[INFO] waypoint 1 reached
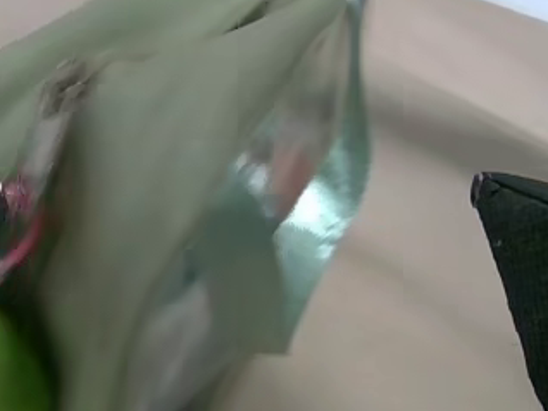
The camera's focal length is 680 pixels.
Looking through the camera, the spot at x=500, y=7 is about 72.2 centimeters away.
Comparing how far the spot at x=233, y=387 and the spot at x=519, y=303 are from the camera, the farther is the spot at x=233, y=387.
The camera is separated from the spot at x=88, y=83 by 11.4 centimeters.
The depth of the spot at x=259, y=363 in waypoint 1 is 29.5 centimeters.
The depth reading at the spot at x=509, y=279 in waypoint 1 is 10.0 centimeters.
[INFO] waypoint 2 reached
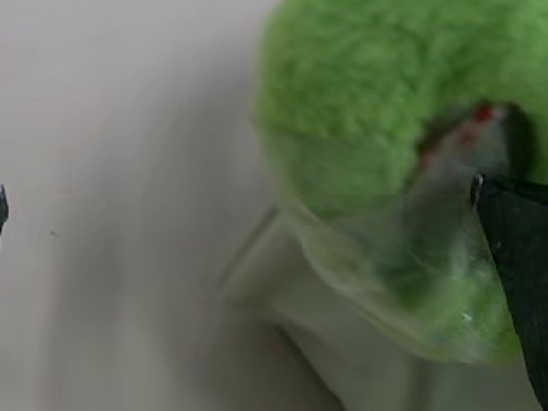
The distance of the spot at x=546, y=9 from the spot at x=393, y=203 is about 3.3 centimeters.
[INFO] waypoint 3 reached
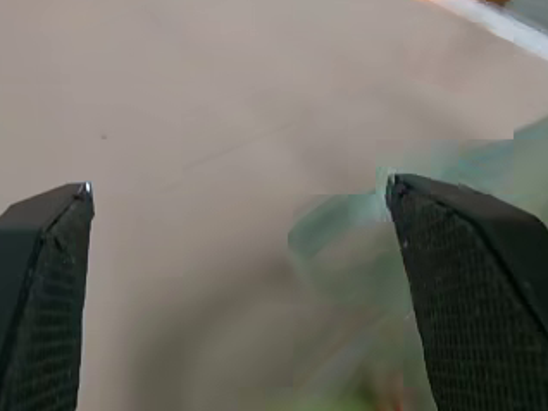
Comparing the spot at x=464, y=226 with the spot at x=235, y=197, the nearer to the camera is the spot at x=464, y=226.
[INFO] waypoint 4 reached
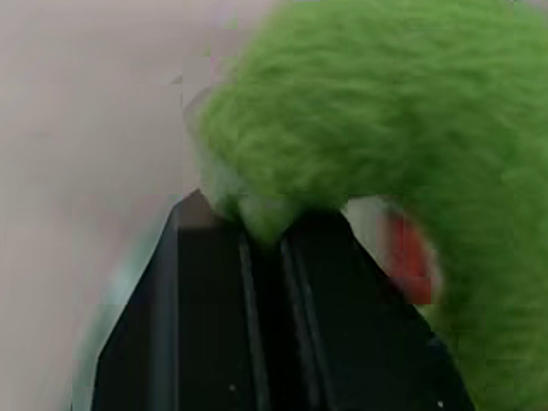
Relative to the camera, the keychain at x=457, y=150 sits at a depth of 7.4 centimeters.
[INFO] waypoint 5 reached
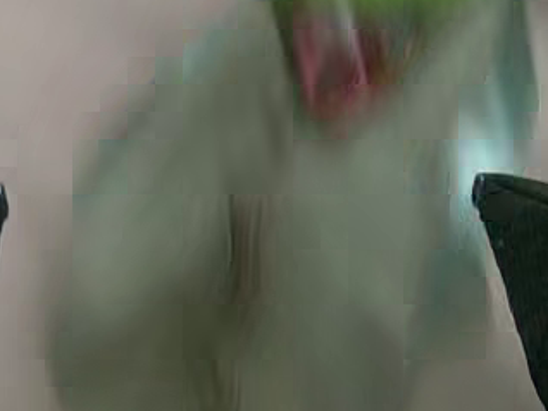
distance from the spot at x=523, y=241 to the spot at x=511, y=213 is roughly 0.5 centimeters
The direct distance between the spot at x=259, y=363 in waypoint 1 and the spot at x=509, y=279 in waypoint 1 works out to 20.7 centimeters.
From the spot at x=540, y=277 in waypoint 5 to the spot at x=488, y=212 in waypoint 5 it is 1.8 centimeters.
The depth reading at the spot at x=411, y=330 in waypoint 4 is 6.7 centimeters.
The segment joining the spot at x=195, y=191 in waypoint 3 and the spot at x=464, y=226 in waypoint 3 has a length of 31.1 centimeters.
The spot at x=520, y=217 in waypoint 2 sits 9.5 centimeters from the camera.
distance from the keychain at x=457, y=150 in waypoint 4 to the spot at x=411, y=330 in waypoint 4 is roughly 2.0 centimeters
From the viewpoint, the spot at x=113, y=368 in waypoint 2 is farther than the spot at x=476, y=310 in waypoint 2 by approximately 5.6 centimeters.
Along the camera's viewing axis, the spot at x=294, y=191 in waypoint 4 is 7.5 centimeters out.
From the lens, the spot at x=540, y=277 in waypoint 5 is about 9.1 centimeters away.
